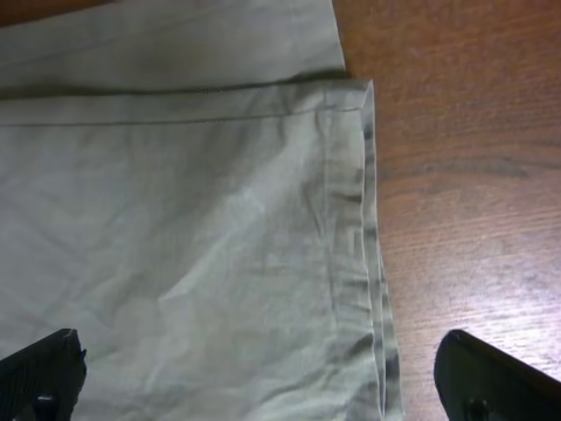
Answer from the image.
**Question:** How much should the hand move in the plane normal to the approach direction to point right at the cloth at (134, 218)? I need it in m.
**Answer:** 0.072 to the left / 0.023 down

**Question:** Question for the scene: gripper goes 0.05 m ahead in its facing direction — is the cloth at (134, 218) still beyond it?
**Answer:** yes

